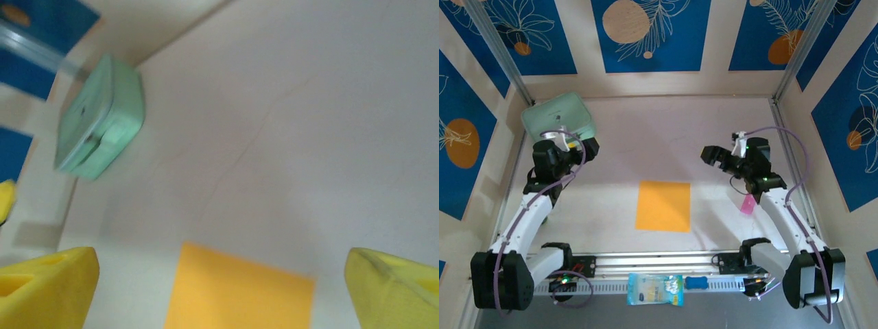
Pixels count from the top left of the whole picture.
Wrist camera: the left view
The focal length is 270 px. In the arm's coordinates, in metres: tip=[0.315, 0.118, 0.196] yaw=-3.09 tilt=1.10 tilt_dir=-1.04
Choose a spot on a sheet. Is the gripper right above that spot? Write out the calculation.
Sheet: at (240, 295)
Going straight down, the gripper lands at: (371, 279)
Offset right in the picture ≈ -0.135 m
Offset up in the picture ≈ -0.013 m
Picture right, in the arm's axes = (cos(yaw), sin(yaw)) = (cos(-3.09), sin(-3.09)) = (-0.999, -0.052)
Picture up, in the arm's axes = (-sin(yaw), cos(yaw)) = (0.052, -0.999)
Move = offset right × picture right + offset up × picture up = -0.135 × (-0.999, -0.052) + (-0.013) × (0.052, -0.999) = (0.134, 0.020) m
New position = tip + move = (0.315, 0.118) + (0.134, 0.020) = (0.449, 0.138) m
Length of the move = √(0.134² + 0.020²) = 0.135 m
Lined up (within 0.02 m)? 0.135 ≥ 0.02, so no
